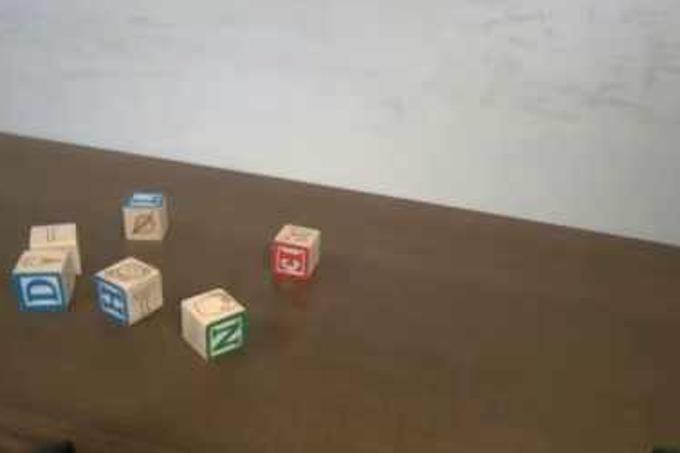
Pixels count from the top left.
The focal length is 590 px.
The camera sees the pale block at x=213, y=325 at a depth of thirty-six centimetres.
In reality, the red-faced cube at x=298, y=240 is four centimetres wide.
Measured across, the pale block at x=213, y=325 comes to four centimetres.
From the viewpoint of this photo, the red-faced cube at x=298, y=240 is forty-six centimetres away.
